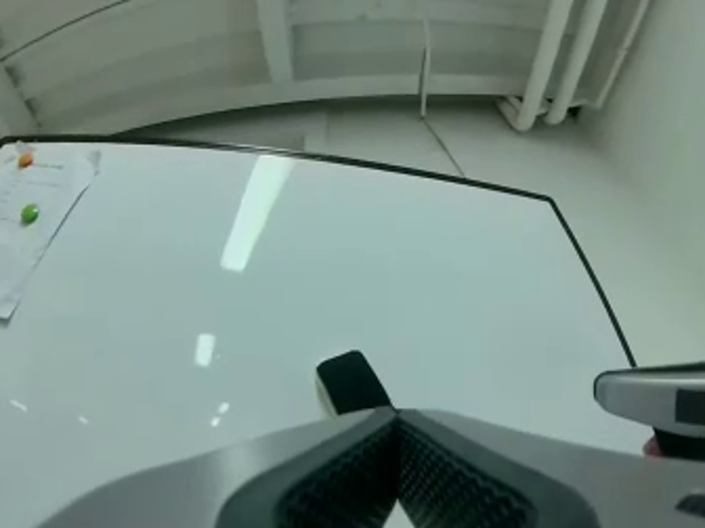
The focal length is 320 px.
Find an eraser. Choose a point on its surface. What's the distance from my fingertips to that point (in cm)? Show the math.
Where the fingertips would meet: at (415, 406), depth ≈ 11.0 cm
Eraser: at (349, 384), depth ≈ 30.6 cm
Ahead = object depth − fingertip depth = 30.6 − 11.0 = 19.6 cm
Right of the fingertips ≈ -5.3 cm
Down from the fingertips ≈ 7.1 cm
Total distance = √(ahead² + right² + down²) = √(19.6² + (-5.3)² + 7.1²) = 21.5 cm
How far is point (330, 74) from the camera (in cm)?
144.9
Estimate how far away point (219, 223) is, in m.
0.416
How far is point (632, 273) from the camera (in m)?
1.059
